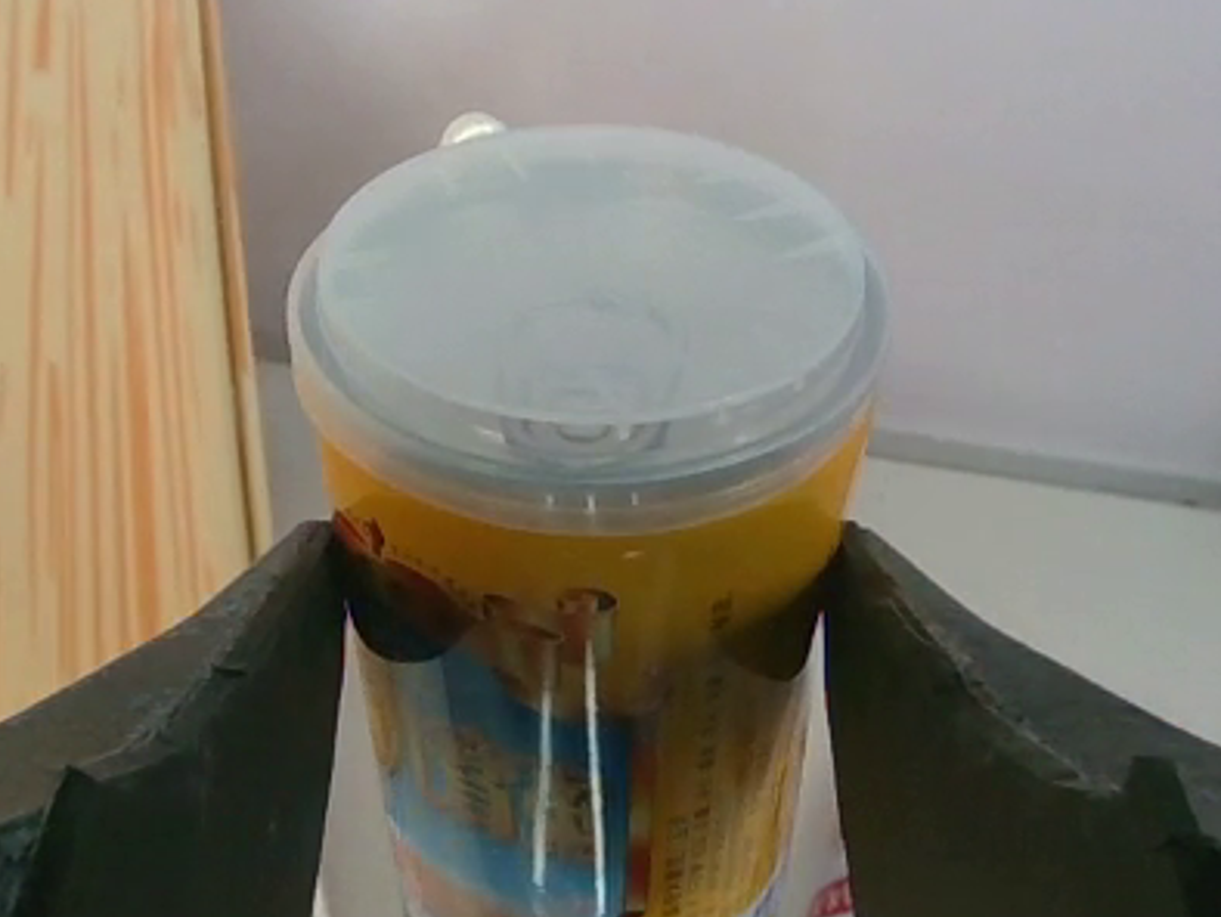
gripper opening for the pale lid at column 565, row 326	5.9 centimetres.
